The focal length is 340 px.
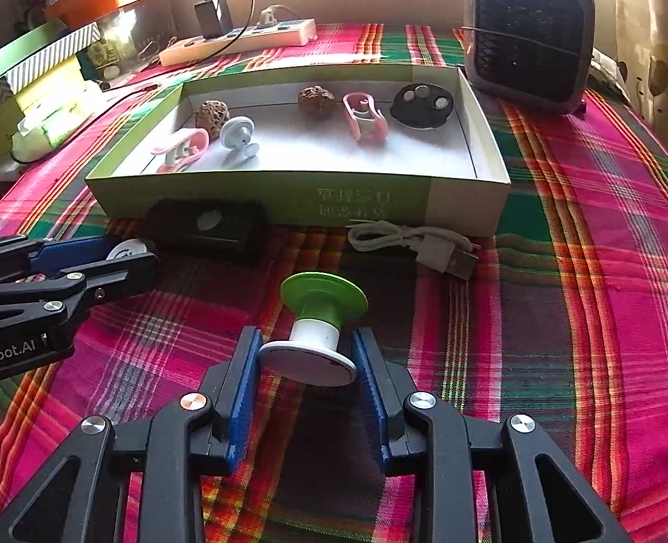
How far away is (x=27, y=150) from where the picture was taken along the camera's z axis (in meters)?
0.272

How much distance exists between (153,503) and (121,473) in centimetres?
2.5

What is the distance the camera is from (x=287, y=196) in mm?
156

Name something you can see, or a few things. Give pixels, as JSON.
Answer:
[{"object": "white bottle", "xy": [130, 249]}]

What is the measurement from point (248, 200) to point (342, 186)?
48 millimetres

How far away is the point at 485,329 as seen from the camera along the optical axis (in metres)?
0.132

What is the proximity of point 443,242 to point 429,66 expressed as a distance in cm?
16.2

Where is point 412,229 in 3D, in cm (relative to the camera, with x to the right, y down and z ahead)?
(3.5, -1.9, 14.9)

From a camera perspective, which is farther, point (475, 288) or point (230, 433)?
point (475, 288)

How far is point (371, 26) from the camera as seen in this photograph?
1.420 feet

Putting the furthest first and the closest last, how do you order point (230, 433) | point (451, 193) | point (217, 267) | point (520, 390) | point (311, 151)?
point (311, 151), point (217, 267), point (451, 193), point (520, 390), point (230, 433)

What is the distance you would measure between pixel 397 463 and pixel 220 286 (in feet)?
0.387

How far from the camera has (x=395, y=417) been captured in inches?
3.02

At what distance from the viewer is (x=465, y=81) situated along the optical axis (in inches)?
7.69

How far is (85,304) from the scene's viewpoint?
0.108m

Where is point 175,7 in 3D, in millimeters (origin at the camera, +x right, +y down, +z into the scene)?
(-322, -558, 495)

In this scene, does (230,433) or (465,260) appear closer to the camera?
(230,433)

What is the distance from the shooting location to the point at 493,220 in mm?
148
